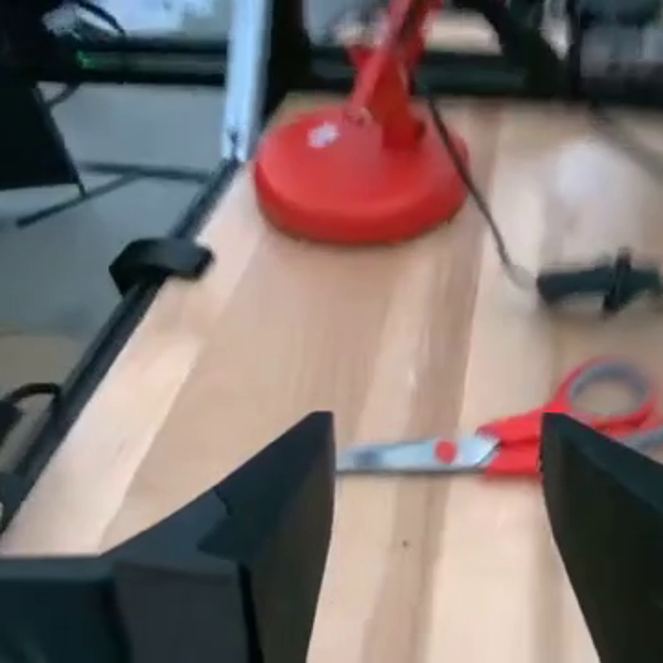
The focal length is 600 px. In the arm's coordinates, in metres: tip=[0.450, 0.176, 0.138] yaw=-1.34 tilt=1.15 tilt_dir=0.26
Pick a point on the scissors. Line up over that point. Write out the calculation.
Scissors: pixel (498, 452)
Going straight down, the gripper lands: below the picture
Gap right in the picture ≈ 0.034 m
Gap up in the picture ≈ 0.087 m
Picture right, in the arm's axes = (cos(yaw), sin(yaw)) = (cos(-1.34), sin(-1.34)) = (0.229, -0.973)
Picture up, in the arm's axes = (-sin(yaw), cos(yaw)) = (0.973, 0.229)
Move = gap right × picture right + gap up × picture up = 0.034 × (0.229, -0.973) + 0.087 × (0.973, 0.229) = (0.092, -0.013) m
Goal = tip + move = (0.450, 0.176) + (0.092, -0.013) = (0.542, 0.163) m
Distance to move = √(0.092² + (-0.013)²) = 0.093 m
Lined up already (within 0.02 m)? 0.093 ≥ 0.02, so no
